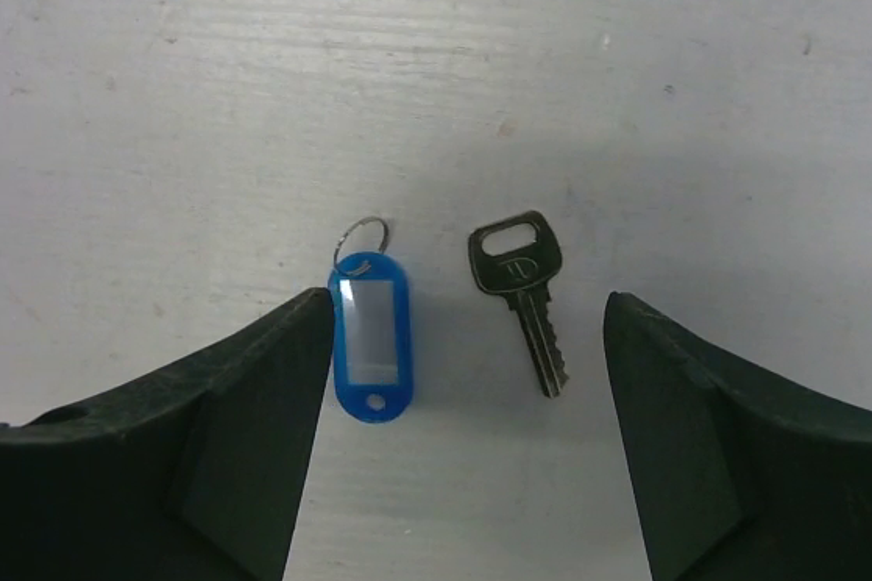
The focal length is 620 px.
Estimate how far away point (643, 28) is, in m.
0.160
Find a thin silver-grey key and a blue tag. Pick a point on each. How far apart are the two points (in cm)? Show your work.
Thin silver-grey key: at (517, 275), depth ≈ 17.0 cm
Blue tag: at (375, 369), depth ≈ 17.3 cm
Difference across the image ≈ 4.8 cm
Depth difference = 17.3 − 17.0 = 0.3 cm
Distance = √(difference across the image² + depth difference²) = √(4.8² + 0.3²) = 4.8 cm
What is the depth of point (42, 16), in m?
0.160
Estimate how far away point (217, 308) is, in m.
0.171
